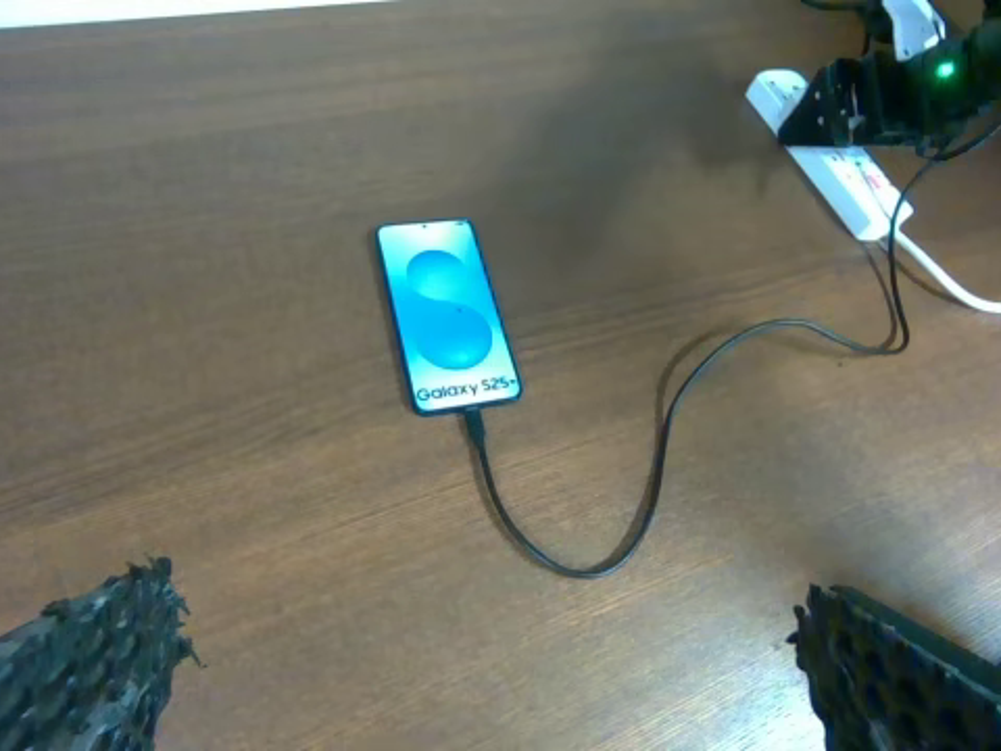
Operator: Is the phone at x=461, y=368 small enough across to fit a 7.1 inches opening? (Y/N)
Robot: Y.
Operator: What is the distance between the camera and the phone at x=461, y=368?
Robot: Looks like 18.2 inches.
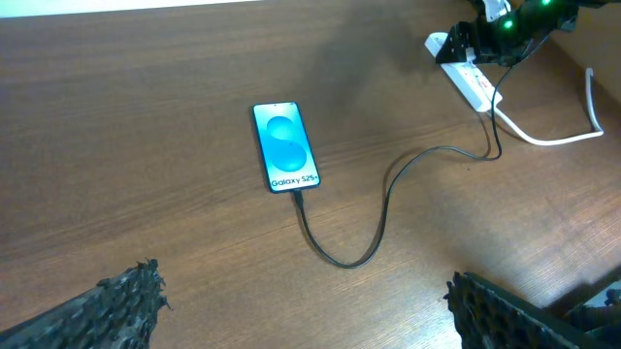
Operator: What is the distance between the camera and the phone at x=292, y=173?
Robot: Looks like 18.2 inches.
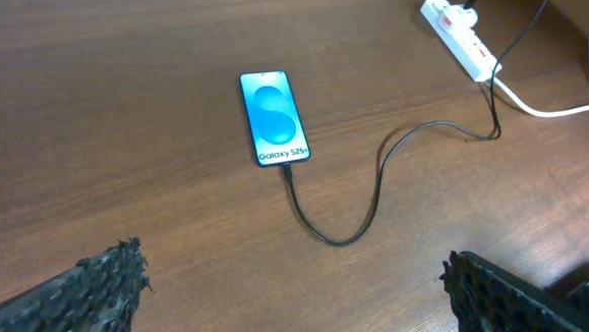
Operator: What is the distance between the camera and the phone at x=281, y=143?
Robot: Looks like 18.2 inches.
